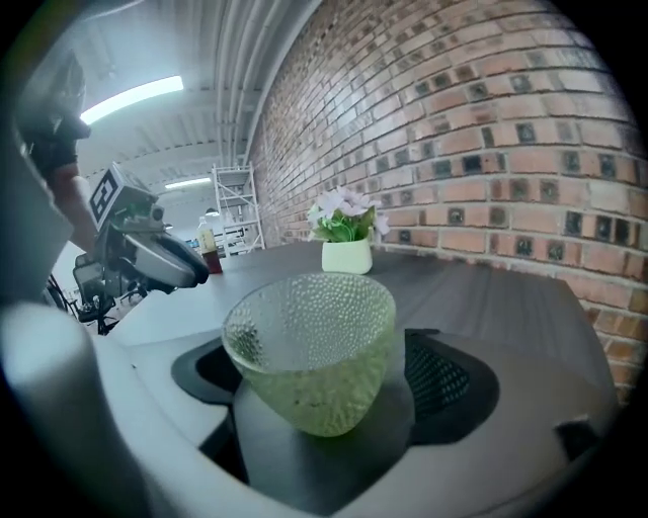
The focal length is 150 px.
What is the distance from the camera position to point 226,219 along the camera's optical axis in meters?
2.14

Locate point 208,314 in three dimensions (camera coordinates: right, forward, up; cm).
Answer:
(-21.9, 23.6, -11.2)

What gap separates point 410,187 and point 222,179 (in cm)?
288.5

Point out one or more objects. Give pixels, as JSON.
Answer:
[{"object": "green glass cup", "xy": [310, 349]}]

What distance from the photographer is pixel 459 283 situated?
0.23 metres

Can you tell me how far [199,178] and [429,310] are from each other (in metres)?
4.84

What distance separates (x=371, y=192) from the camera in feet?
1.70

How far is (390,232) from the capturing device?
0.49 metres

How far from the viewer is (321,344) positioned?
0.11 metres

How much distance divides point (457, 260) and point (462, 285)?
152 millimetres

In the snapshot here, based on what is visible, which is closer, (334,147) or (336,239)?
(336,239)

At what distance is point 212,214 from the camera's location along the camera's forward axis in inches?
183.41

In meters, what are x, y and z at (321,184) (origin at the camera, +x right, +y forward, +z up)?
(-0.016, 0.758, 0.368)

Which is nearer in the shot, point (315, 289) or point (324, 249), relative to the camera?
point (315, 289)

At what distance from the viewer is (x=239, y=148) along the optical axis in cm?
271.1

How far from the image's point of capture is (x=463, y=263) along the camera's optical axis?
303 millimetres

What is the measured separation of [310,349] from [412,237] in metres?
0.44
